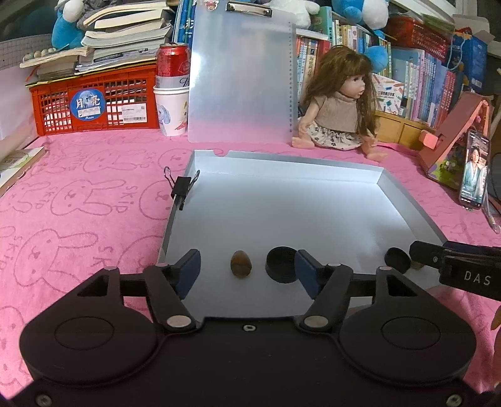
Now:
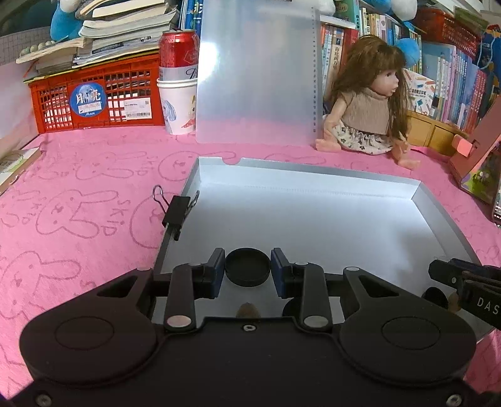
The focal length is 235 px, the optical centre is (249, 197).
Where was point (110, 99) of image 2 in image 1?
[108, 104]
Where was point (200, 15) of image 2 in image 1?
[192, 30]
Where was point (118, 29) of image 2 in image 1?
[118, 41]
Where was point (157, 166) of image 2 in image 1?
[157, 160]
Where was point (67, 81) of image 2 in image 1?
[68, 87]
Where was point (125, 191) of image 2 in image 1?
[131, 179]
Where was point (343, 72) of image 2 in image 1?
[315, 78]
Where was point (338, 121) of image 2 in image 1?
[312, 122]
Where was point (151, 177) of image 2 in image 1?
[152, 169]
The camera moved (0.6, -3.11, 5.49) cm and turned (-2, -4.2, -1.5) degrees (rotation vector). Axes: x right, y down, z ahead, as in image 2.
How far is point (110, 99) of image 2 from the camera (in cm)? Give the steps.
Match in image 1: (108, 104)
Lens distortion: too large to triangulate
Estimated depth: about 38.4 cm
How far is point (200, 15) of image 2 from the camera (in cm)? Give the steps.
Match in image 1: (192, 30)
Lens distortion: too large to triangulate
Estimated depth: about 31.5 cm
